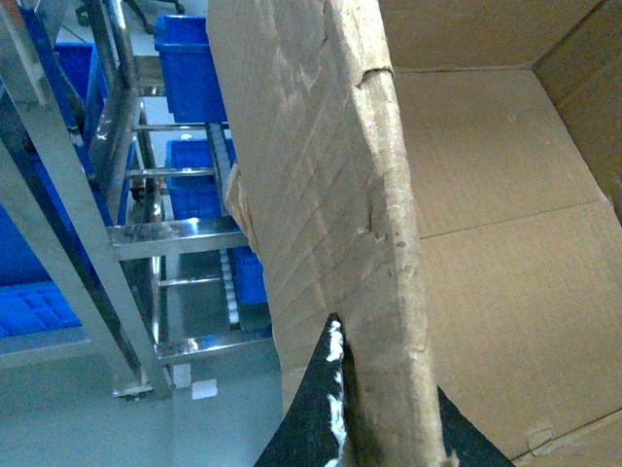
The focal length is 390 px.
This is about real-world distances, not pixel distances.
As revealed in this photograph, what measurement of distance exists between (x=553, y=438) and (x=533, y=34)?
31.5cm

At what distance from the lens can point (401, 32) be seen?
11.36 inches

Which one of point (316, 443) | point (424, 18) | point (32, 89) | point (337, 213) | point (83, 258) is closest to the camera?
point (316, 443)

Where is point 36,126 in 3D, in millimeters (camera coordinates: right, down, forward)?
(-280, -113, 385)

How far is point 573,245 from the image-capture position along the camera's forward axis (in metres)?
0.313

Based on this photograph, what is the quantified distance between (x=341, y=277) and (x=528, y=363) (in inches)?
9.19

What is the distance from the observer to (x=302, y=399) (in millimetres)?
67

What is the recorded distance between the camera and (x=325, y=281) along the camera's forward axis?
104 mm

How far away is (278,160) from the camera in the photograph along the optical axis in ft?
0.438

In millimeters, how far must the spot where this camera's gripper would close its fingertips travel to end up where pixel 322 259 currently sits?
20

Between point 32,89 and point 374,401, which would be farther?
point 32,89

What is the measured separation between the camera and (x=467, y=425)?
6.3cm

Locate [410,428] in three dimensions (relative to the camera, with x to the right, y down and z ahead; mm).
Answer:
(15, 31, 64)

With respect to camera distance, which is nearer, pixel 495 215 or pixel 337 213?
pixel 337 213

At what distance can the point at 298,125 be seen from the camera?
0.106 meters

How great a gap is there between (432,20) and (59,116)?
1.192ft

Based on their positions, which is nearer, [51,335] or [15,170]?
[15,170]

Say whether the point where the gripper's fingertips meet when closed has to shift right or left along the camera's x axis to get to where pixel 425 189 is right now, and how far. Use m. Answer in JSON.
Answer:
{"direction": "right", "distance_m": 0.071}

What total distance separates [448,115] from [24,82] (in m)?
0.378

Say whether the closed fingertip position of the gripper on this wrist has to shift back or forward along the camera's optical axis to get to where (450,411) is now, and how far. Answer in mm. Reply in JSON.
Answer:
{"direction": "back", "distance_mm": 35}

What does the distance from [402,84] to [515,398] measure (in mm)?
253

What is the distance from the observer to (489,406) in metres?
0.249

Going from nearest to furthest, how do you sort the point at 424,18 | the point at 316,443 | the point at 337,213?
the point at 316,443
the point at 337,213
the point at 424,18

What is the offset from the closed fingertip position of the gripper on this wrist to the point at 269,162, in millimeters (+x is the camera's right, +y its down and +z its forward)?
(-27, -52, 45)

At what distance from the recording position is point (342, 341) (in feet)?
0.299

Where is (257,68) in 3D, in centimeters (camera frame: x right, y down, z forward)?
(-2.3, -6.2, 14.1)

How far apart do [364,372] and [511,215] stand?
0.272 meters
